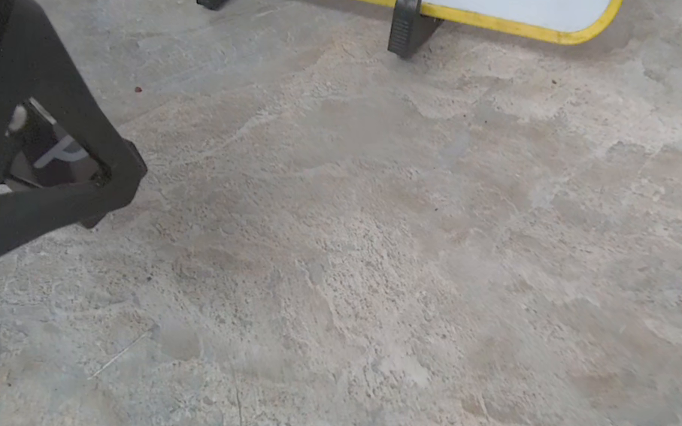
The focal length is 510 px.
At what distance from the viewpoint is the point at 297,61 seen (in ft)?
1.053

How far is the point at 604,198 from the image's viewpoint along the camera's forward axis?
0.216 metres

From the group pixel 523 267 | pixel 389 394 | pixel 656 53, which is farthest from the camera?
pixel 656 53

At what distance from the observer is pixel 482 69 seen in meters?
0.289

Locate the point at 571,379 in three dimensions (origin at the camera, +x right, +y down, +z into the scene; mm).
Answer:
(84, 57, 168)

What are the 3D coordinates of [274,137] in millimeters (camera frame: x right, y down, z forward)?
(-32, -36, 281)

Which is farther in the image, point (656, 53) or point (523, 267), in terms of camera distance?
point (656, 53)

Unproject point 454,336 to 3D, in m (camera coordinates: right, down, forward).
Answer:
(0.045, 0.045, 0.190)

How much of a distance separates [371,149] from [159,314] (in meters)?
0.117

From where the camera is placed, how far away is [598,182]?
0.223m

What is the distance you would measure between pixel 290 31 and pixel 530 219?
7.98 inches

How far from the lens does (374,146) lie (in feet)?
0.867

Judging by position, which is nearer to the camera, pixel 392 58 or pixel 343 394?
pixel 343 394

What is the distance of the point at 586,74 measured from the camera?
0.272 m

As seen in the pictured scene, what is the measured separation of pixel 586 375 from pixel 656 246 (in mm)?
69

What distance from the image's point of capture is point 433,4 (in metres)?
0.292

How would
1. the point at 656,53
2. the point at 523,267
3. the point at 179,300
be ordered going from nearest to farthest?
the point at 523,267
the point at 179,300
the point at 656,53

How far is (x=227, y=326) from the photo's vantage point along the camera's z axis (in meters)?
0.212

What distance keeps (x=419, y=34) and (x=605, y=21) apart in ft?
0.343

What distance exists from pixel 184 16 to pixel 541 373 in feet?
1.033

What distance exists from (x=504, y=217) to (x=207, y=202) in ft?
0.460

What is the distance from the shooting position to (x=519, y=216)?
0.719 ft

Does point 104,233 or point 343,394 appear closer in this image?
point 343,394
